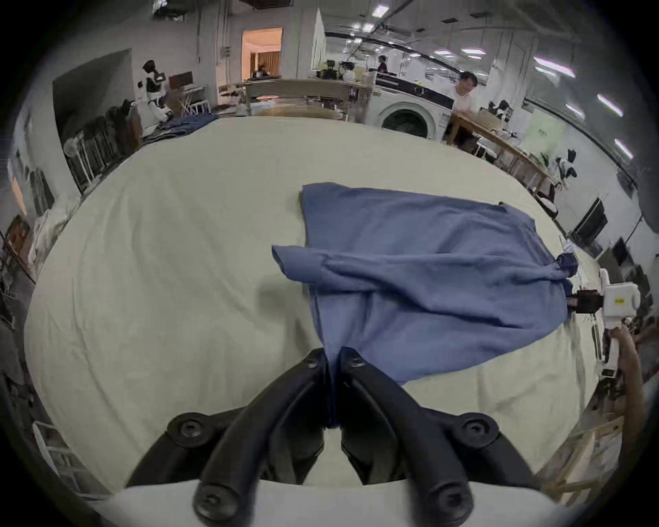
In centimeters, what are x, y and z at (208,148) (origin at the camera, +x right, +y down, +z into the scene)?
(-32.6, -31.3, 40.1)

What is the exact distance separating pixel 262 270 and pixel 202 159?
0.376m

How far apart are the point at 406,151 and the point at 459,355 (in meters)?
0.611

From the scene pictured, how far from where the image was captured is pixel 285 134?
1.622 ft

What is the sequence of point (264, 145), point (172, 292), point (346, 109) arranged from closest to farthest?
point (172, 292)
point (264, 145)
point (346, 109)

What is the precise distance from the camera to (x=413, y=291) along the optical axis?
0.185m

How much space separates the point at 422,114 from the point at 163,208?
4.845 feet

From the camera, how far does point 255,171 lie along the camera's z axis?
32.8cm

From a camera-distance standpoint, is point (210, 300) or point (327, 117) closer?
point (210, 300)

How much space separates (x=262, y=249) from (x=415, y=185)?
0.340m

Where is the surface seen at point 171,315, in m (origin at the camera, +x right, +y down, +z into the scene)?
(-0.163, 0.053, 0.154)

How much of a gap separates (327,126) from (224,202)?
552 millimetres

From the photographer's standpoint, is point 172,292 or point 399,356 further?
point 172,292

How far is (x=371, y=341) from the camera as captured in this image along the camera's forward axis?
0.503 feet

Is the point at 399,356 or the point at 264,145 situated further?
the point at 264,145

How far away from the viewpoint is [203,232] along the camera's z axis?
0.733ft

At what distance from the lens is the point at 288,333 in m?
0.167

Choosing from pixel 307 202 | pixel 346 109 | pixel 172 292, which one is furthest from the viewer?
pixel 346 109

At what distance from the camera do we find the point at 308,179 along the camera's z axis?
0.328 m

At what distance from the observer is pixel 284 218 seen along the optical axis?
0.255m

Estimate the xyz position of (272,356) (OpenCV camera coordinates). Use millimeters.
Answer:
(-49, 80, 153)

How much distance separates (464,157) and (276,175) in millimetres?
877

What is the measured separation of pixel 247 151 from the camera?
0.390 metres
